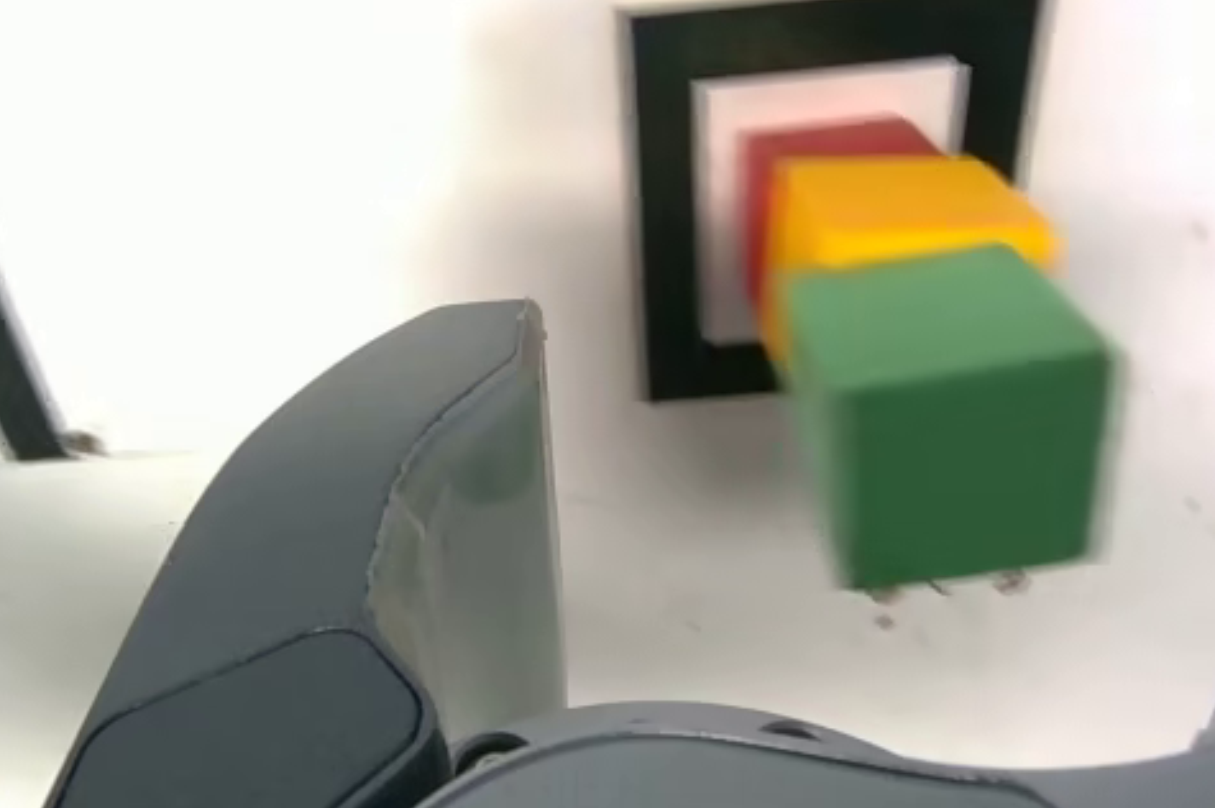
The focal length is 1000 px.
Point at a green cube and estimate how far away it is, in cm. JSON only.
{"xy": [950, 387], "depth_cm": 14.9}
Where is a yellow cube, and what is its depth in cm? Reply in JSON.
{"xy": [840, 210], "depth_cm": 18.7}
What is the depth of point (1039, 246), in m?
0.176
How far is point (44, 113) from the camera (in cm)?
24.3
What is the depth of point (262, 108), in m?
0.241
